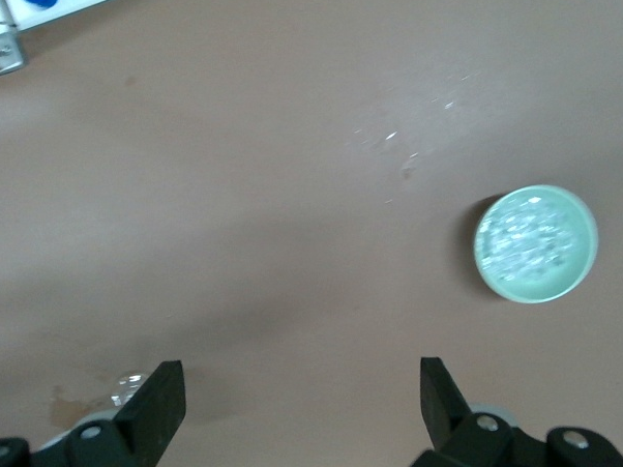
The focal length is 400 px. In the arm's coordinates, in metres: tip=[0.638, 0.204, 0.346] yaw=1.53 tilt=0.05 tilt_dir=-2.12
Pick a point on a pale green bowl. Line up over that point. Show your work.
Pale green bowl: at (560, 280)
Going straight down, the gripper lands at: (331, 242)
Gap right in the image ≈ 0.271 m
Gap up in the image ≈ -0.041 m
Image right, in the arm's axes = (cos(yaw), sin(yaw)) = (cos(1.53), sin(1.53)) = (0.041, 0.999)
Image up, in the arm's axes = (-sin(yaw), cos(yaw)) = (-0.999, 0.041)
Move = gap right × image right + gap up × image up = 0.271 × (0.041, 0.999) + (-0.041) × (-0.999, 0.041) = (0.052, 0.269) m
New position = tip + move = (0.638, 0.204) + (0.052, 0.269) = (0.690, 0.473) m
Length of the move = √(0.052² + 0.269²) = 0.274 m
Lined up to begin with (within 0.02 m)? 0.274 ≥ 0.02, so no
